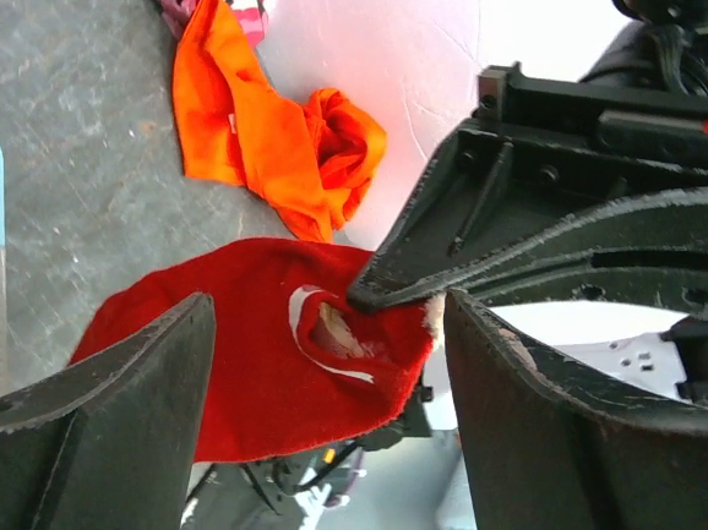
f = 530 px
How far are the gripper fingertips from the sock?
Options: 2.7 cm | 5.5 cm | 1.3 cm
5.5 cm
